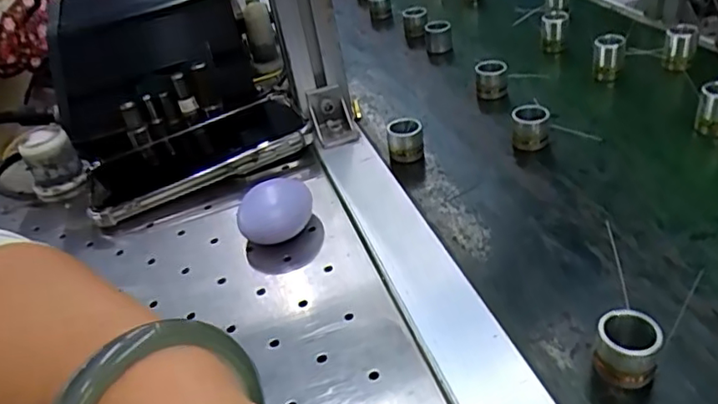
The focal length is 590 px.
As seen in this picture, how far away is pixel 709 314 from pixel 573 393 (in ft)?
0.277

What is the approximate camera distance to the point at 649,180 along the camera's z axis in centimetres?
36.3

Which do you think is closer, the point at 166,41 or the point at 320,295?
the point at 320,295

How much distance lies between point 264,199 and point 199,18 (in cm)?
18.3

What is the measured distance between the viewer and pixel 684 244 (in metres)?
0.322

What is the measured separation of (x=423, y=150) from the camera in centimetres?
41.9

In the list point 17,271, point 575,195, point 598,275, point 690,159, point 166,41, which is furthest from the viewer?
point 166,41

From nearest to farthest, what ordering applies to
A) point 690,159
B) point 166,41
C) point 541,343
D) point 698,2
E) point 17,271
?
1. point 17,271
2. point 541,343
3. point 690,159
4. point 166,41
5. point 698,2

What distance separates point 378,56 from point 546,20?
15.6cm

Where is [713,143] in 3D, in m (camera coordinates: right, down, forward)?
(0.238, -0.040, 0.396)

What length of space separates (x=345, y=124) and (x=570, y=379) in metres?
0.259

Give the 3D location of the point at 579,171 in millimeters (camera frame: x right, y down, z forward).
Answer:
(144, -20, 385)

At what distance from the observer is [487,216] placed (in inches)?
14.39

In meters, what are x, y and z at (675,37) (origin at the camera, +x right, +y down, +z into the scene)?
(0.244, -0.127, 0.454)

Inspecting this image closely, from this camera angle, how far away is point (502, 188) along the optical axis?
1.272 ft

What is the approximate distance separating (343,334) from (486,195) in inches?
5.61

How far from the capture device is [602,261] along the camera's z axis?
0.315 m

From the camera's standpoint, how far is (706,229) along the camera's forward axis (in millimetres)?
326

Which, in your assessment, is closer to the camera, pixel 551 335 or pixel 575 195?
pixel 551 335

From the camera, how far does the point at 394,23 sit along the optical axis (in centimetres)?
62.7

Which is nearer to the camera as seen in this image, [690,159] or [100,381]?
[100,381]

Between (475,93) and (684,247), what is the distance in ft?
0.704

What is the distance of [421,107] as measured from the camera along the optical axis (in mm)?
488
